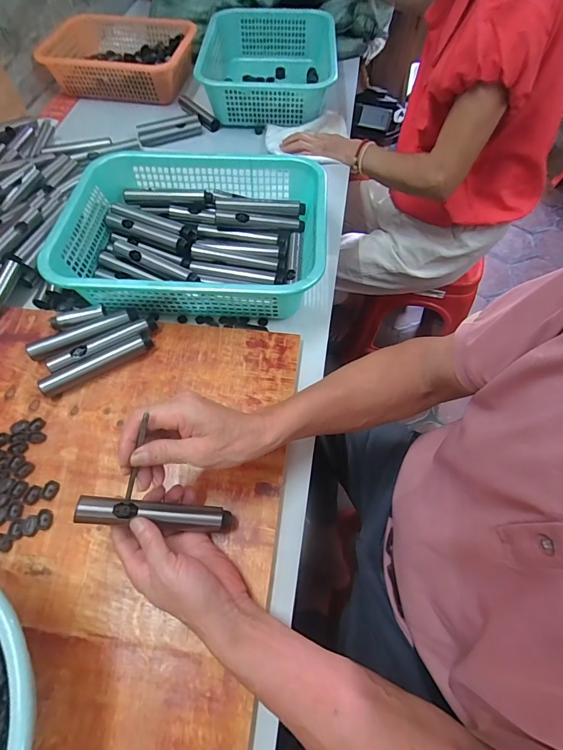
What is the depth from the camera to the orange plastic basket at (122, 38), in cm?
94.5
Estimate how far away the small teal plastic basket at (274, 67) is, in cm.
91.4
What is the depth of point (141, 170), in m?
0.542
